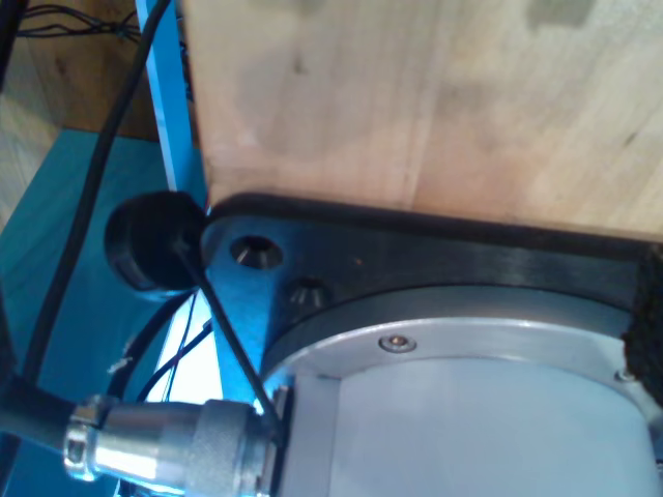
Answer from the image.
Q1. Which is nearer to the camera, would you say: the metal connector near (167, 440) or the pale wooden board near (414, 93)?
A1. The pale wooden board is closer.

Q2. Range to point (97, 346)?
A2. Around 0.759 m.

Q3. Guess how far point (200, 456) is from the lens.
A3. It's about 0.149 m away.

Q4. Give me the depth of point (540, 218).
A4. It's about 0.129 m away.

Q5. the depth at point (526, 366)?
A5. 0.142 m, roughly.

